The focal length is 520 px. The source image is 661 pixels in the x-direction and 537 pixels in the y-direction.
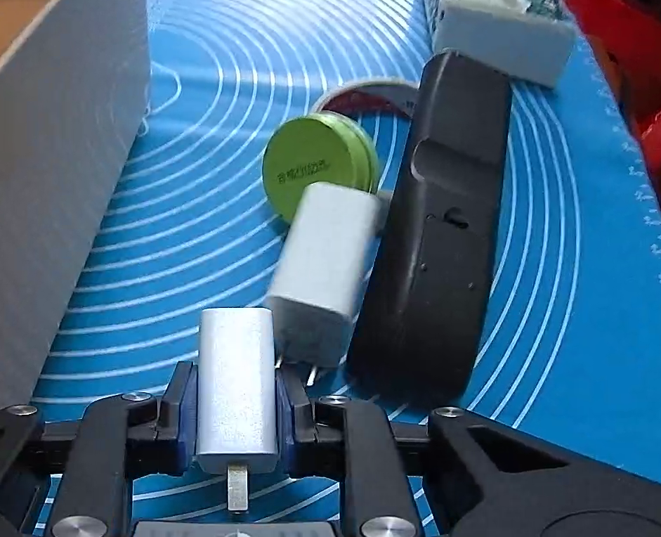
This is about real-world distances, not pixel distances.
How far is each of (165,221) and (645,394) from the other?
24.1cm

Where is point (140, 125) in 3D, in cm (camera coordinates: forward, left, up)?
(24.4, 9.3, 7.2)

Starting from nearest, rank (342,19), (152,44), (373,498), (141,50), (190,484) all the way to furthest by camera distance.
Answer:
(373,498), (190,484), (141,50), (152,44), (342,19)

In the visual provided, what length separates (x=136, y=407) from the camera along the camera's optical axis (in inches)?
3.61

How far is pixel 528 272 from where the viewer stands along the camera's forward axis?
0.240 meters

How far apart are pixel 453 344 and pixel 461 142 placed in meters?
0.095

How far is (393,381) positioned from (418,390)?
0.010 m

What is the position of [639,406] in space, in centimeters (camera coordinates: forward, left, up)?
(21.0, -14.8, -6.3)

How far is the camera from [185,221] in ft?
0.748

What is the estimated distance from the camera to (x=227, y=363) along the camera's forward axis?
0.118m

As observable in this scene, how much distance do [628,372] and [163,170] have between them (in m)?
0.246

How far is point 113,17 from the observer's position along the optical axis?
0.552ft

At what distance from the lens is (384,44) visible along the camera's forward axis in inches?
12.81

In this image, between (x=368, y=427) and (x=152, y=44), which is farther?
(x=152, y=44)

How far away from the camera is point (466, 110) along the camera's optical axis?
0.770 feet

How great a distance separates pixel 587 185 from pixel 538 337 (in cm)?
11.2

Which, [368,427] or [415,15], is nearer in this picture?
[368,427]

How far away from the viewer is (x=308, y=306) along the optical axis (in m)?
0.165

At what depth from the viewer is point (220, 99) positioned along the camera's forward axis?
0.276 m

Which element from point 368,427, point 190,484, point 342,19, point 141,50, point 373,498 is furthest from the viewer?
point 342,19

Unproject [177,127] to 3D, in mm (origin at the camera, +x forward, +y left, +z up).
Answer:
(259, 79, 74)

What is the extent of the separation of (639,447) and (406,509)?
195 mm

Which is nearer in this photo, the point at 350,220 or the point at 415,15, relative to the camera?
the point at 350,220
